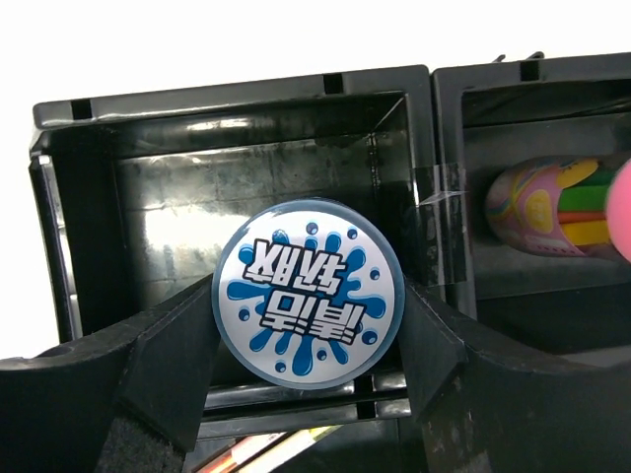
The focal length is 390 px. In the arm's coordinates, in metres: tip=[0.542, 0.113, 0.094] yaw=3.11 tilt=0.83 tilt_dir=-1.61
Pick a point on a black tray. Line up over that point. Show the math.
Black tray: pixel (238, 99)
Spot straight below the gripper: (309, 283)
Offset right in the image ≈ -0.025 m
Offset up in the image ≈ 0.066 m
Image right, in the arm's axes = (cos(yaw), sin(yaw)) = (cos(3.11), sin(3.11)) = (-1.000, 0.032)
Image up, in the arm's axes = (-sin(yaw), cos(yaw)) = (-0.032, -1.000)
Move = offset right × image right + offset up × image up = -0.025 × (-1.000, 0.032) + 0.066 × (-0.032, -1.000) = (0.023, -0.067) m
New position = tip + move = (0.542, 0.113) + (0.023, -0.067) = (0.565, 0.046) m
Length of the move = √(0.023² + (-0.067)²) = 0.071 m
Lined up before moving (within 0.02 m)? 0.071 ≥ 0.02, so no
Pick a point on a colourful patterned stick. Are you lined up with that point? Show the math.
Colourful patterned stick: pixel (542, 207)
Spot straight below the gripper: (309, 283)
Offset right in the image ≈ 0.101 m
Offset up in the image ≈ 0.030 m
Image right, in the arm's axes = (cos(yaw), sin(yaw)) = (cos(3.11), sin(3.11)) = (-1.000, 0.032)
Image up, in the arm's axes = (-sin(yaw), cos(yaw)) = (-0.032, -1.000)
Move = offset right × image right + offset up × image up = 0.101 × (-1.000, 0.032) + 0.030 × (-0.032, -1.000) = (-0.102, -0.027) m
New position = tip + move = (0.542, 0.113) + (-0.102, -0.027) = (0.440, 0.086) m
Length of the move = √((-0.102)² + (-0.027)²) = 0.106 m
Lined up (within 0.02 m)? 0.106 ≥ 0.02, so no
